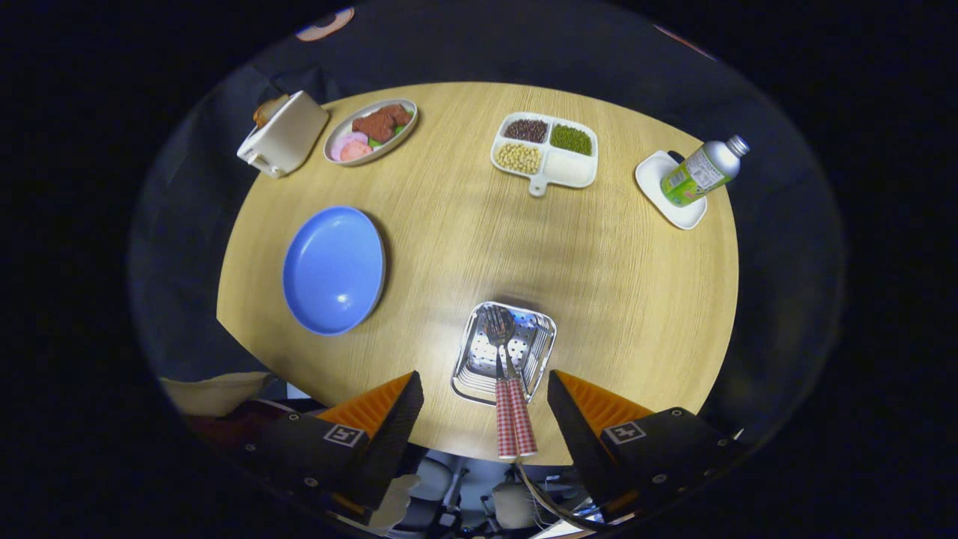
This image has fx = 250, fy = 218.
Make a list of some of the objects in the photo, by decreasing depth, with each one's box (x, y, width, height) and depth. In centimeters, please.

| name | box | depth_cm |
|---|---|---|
| brown meat | [353, 110, 43, 33] | 31.7 |
| blue oval plate | [283, 206, 102, 129] | 31.0 |
| white divided dish | [490, 112, 108, 85] | 29.1 |
| white divided dish | [635, 150, 72, 80] | 28.1 |

